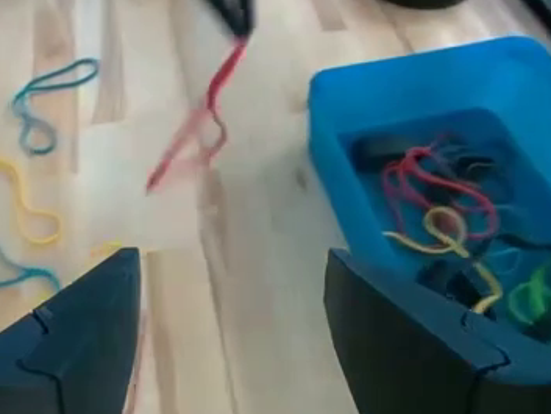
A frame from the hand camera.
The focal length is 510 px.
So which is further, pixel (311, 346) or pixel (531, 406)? Pixel (311, 346)
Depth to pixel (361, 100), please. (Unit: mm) 411 mm
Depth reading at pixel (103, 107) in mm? 427 mm
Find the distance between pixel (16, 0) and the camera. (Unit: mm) 495 mm
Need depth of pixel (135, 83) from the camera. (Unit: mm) 446 mm
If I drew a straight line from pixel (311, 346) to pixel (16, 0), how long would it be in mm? 454 mm
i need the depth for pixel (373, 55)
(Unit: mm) 491 mm
